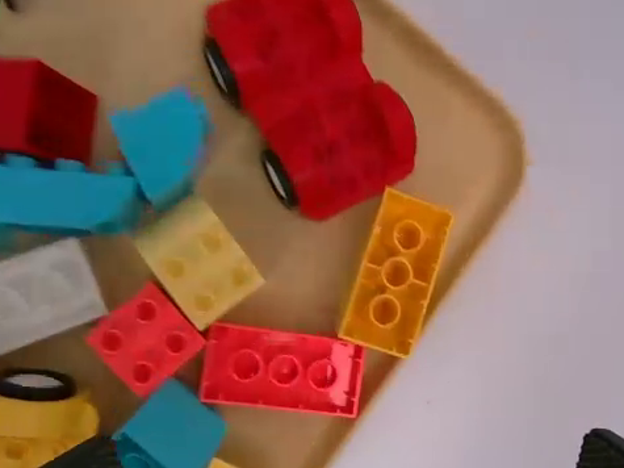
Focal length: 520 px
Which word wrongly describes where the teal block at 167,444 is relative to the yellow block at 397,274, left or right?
Right
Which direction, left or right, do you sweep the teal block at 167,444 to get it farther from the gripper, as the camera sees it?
Left
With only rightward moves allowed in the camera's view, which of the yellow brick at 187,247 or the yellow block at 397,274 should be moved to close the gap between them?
The yellow brick
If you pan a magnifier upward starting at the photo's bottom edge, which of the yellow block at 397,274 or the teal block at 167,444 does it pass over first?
The teal block
